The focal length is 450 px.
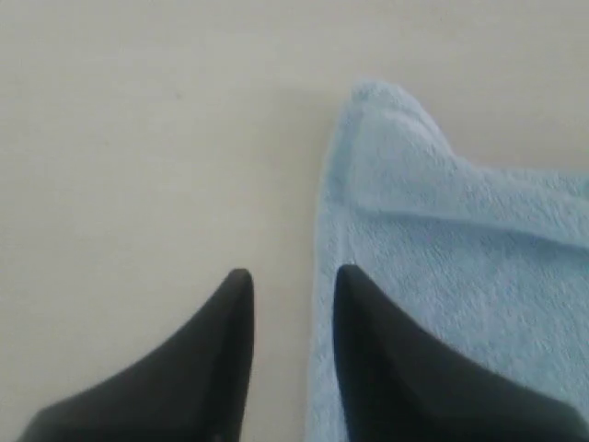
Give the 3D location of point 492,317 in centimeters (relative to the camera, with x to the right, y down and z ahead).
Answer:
(11.1, 6.5, 25.4)

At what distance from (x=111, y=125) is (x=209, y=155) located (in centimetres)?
7.7

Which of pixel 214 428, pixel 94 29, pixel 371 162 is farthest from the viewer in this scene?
pixel 94 29

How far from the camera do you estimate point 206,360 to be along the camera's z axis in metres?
0.071

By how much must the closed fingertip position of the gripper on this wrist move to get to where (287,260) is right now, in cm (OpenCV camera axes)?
(-0.5, 0.5, 16.1)

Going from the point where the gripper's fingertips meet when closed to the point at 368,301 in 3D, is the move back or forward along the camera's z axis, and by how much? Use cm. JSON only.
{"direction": "back", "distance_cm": 2.4}

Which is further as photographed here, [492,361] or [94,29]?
[94,29]

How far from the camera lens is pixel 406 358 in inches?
2.86

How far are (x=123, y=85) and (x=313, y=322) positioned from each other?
21.2cm

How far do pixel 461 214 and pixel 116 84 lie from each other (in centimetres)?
25.1

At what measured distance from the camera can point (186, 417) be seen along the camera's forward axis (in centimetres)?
5.3

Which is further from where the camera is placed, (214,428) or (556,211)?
(556,211)

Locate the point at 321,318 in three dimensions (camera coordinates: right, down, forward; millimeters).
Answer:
(17, 70, 270)

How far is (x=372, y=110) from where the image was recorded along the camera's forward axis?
0.290m

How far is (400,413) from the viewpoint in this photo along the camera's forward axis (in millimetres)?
60

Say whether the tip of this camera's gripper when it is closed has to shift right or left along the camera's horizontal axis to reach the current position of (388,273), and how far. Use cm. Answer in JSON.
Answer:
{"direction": "right", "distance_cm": 5.5}

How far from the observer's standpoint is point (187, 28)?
12.88 inches

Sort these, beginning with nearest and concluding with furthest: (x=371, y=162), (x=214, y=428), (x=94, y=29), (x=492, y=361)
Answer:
(x=214, y=428) < (x=492, y=361) < (x=371, y=162) < (x=94, y=29)

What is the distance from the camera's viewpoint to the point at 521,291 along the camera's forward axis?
25.4cm

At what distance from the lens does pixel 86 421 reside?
0.051m

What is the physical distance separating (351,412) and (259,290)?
183 mm

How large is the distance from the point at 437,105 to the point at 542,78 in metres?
0.062

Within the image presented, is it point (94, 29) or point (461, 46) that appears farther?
point (94, 29)

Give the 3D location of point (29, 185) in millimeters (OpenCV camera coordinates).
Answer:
(-185, -10, 322)

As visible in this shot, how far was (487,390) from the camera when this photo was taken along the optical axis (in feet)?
0.203

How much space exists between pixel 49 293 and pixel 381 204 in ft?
0.738

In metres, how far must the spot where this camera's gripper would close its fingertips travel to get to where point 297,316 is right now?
0.158
